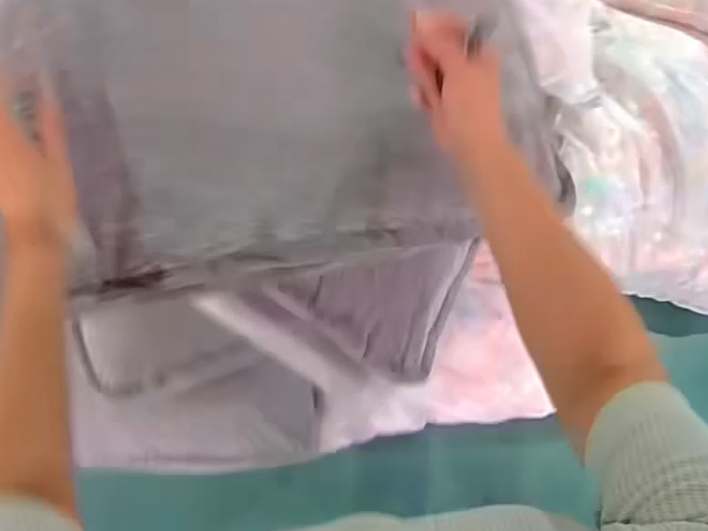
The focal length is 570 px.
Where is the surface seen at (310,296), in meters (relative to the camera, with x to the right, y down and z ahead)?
(-0.066, 0.047, 0.870)

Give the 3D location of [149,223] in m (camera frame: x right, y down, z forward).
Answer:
(-0.195, -0.037, 0.514)

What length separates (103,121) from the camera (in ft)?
1.479

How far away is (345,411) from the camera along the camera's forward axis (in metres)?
1.473

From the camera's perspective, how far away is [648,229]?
4.687ft

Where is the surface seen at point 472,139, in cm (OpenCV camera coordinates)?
(9.0, -9.4, 41.4)

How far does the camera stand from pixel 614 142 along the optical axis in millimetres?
1377

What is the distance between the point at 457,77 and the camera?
404 mm

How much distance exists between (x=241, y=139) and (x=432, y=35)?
19.5cm

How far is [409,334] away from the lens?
36.16 inches

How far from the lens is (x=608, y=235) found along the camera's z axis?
1.428m

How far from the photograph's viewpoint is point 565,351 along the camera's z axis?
1.243 feet

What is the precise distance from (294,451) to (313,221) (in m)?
0.832

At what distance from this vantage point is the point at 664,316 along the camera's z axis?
5.472 ft
